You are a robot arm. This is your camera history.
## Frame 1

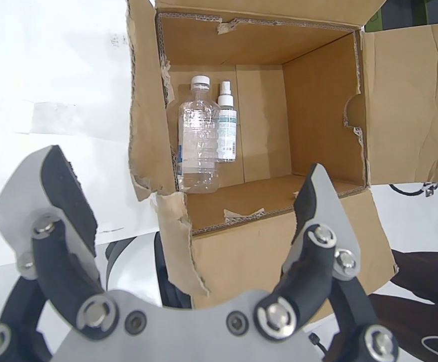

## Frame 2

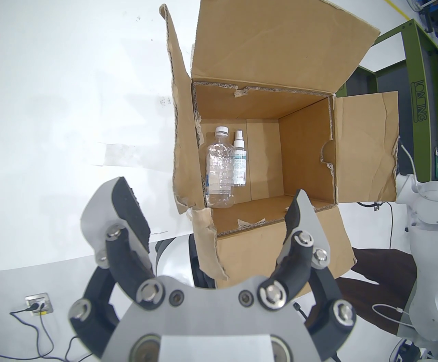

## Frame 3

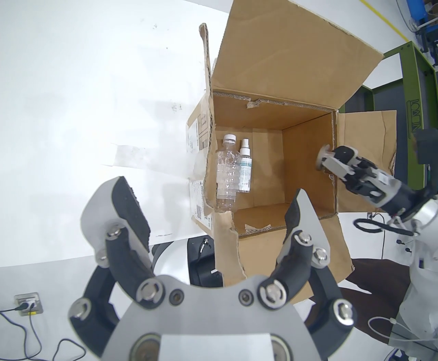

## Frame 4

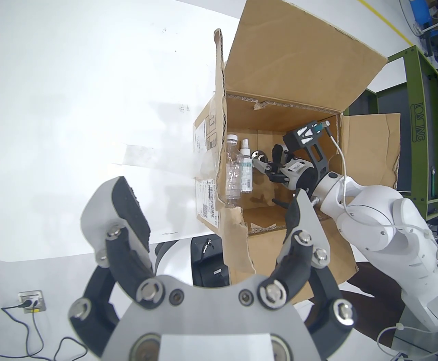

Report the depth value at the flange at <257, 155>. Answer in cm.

44.3

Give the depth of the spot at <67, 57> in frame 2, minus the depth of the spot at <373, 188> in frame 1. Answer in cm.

-138.9

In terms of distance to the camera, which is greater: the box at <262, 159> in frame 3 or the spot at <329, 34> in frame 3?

box at <262, 159> in frame 3

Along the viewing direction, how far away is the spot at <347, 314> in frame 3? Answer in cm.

6.1

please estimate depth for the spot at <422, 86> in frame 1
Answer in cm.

35.0

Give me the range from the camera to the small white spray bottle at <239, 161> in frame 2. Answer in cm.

38.6

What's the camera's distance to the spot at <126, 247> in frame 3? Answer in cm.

7.3

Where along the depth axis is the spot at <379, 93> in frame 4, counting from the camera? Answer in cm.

94.6

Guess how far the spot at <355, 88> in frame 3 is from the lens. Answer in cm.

29.8

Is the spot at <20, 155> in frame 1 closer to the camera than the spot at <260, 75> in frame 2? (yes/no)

no

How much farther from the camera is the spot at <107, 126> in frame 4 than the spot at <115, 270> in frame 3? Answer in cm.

26.7

